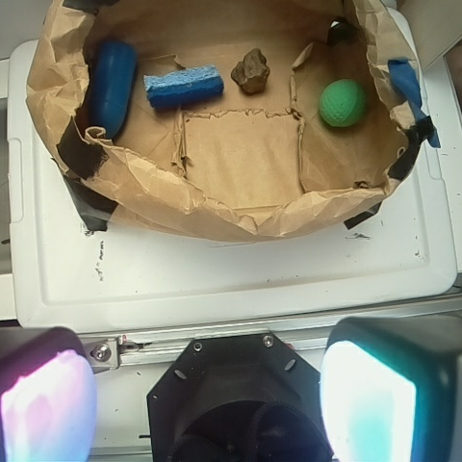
Seen from the camera, which direction should I sweep my arm to get from the green ball over to the sponge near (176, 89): right or left?
Left.
Which way could the sponge slide in the image and risk hitting the green ball, left or right?
Right.
